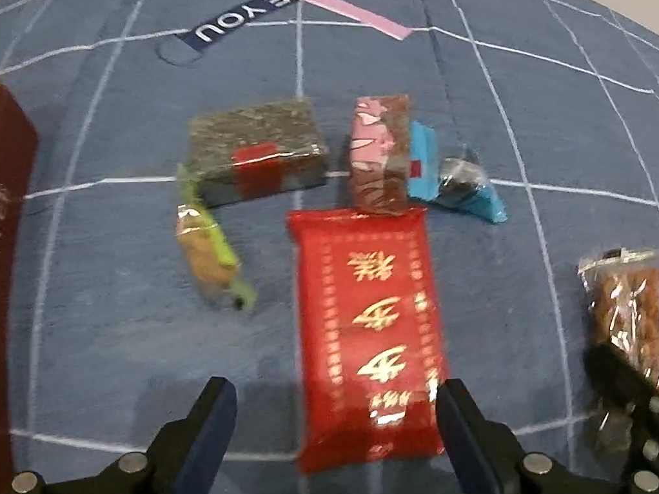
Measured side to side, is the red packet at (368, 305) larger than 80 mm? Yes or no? no
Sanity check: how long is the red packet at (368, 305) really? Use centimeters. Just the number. 10.1
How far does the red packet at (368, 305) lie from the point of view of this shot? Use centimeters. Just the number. 15.5
